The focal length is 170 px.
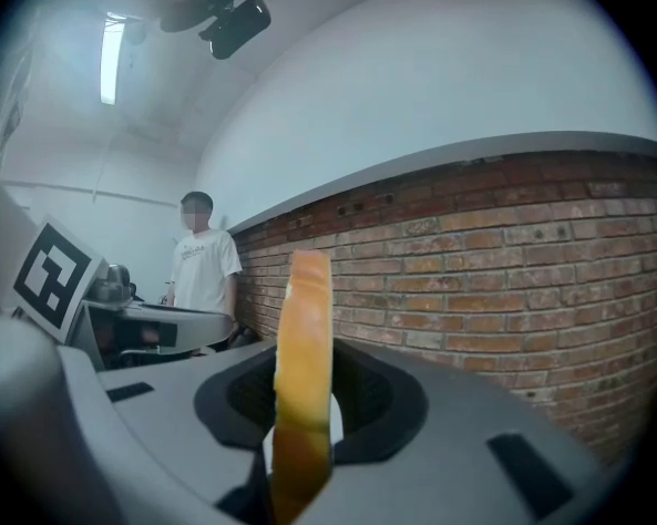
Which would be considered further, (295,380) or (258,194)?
(258,194)

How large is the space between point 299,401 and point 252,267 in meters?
1.071

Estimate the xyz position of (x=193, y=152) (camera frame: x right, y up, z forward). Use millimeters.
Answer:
(-2083, 1715, 1860)

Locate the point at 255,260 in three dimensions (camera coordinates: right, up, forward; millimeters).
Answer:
(-461, 10, 1003)

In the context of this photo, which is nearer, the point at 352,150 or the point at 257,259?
the point at 352,150

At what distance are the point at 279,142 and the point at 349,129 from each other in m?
0.405

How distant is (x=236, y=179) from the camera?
0.953m

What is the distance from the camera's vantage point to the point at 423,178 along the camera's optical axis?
46.9 centimetres

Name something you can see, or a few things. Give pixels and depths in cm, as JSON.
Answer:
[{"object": "bread", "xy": [301, 364], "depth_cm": 7.0}]

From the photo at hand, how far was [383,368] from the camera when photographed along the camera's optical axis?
64mm

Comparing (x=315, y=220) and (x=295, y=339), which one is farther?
(x=315, y=220)

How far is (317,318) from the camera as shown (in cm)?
8.1

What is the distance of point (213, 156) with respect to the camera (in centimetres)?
144.3

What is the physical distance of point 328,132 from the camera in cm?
52.3

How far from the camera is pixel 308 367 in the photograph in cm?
7.0

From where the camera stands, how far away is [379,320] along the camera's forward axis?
0.539 meters

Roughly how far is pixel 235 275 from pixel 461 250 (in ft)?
3.341

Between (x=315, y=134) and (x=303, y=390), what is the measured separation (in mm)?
750
